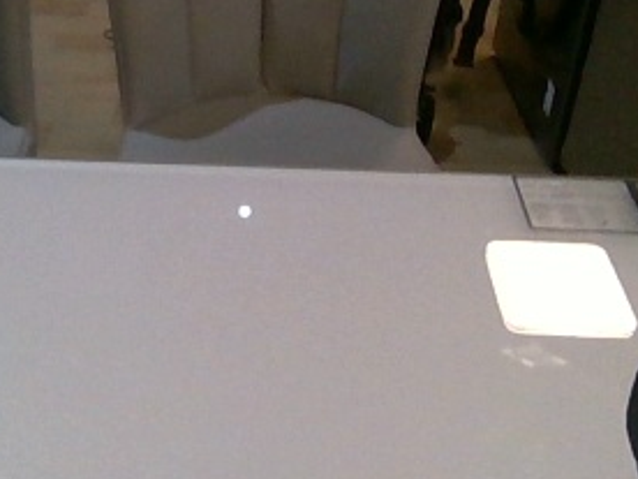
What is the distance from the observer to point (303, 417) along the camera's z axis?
1.896 feet

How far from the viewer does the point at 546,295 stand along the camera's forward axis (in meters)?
0.692

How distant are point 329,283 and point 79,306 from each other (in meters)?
0.181

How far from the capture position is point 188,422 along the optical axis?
564 millimetres

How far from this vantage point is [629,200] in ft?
2.606

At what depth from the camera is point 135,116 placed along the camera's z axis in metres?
1.235

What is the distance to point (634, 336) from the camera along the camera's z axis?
668 mm

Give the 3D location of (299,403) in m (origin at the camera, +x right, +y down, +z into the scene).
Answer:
(-0.014, 0.102, 0.586)

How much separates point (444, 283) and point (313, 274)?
0.095 metres

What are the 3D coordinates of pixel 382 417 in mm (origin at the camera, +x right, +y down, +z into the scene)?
(37, 108, 583)

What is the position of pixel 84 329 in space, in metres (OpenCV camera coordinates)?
(-0.161, 0.062, 0.622)

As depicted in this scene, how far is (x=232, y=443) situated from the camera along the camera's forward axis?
0.554 meters

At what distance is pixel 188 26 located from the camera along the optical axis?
3.882 ft

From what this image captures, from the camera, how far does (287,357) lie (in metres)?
0.618

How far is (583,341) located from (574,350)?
0.045ft
